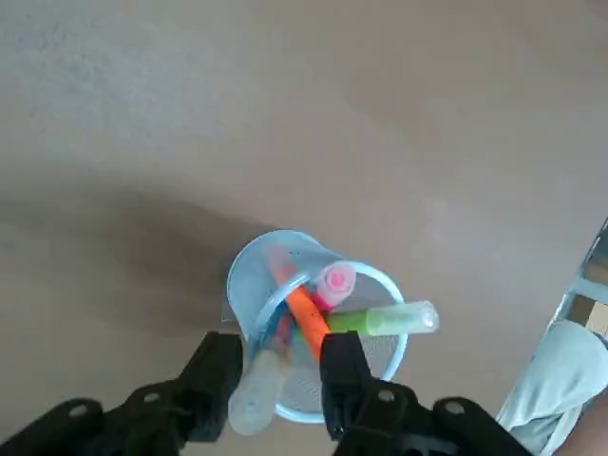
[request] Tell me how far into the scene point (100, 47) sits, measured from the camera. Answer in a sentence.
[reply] Point (100, 47) sits 20.3 centimeters from the camera.
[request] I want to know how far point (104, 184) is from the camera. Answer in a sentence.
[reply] The scene depth at point (104, 184) is 21.8 centimeters.
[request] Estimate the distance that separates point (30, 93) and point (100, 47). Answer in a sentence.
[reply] distance from point (30, 93) to point (100, 47) is roughly 4.4 centimeters
